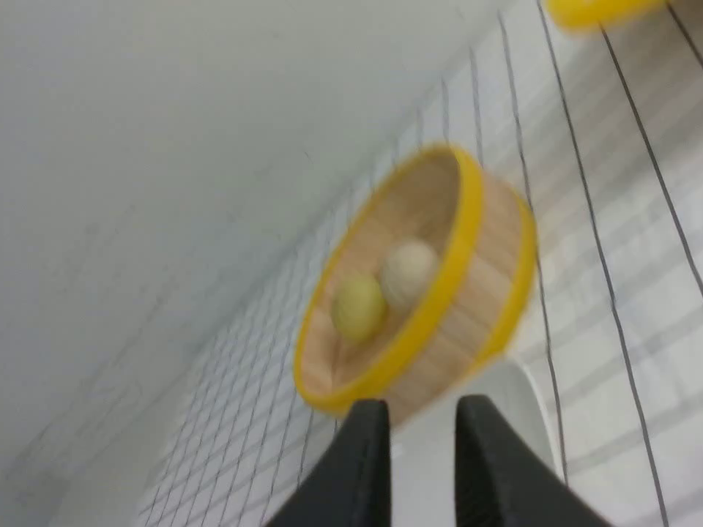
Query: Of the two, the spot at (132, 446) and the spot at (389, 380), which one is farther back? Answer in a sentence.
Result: Comparing the spot at (132, 446) with the spot at (389, 380), the object at greater depth is the spot at (132, 446).
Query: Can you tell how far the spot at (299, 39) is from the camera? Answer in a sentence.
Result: The camera sees the spot at (299, 39) at a depth of 0.777 m.
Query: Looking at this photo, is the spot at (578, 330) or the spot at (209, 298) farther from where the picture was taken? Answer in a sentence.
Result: Looking at the spot at (578, 330) and the spot at (209, 298), the one further back is the spot at (209, 298).
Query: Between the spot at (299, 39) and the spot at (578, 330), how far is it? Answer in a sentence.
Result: The estimated distance from the spot at (299, 39) to the spot at (578, 330) is 0.549 m.
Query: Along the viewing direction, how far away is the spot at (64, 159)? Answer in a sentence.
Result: Measured from the camera, the spot at (64, 159) is 0.870 m away.
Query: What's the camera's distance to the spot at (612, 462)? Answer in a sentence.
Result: The spot at (612, 462) appears at a camera distance of 0.292 m.
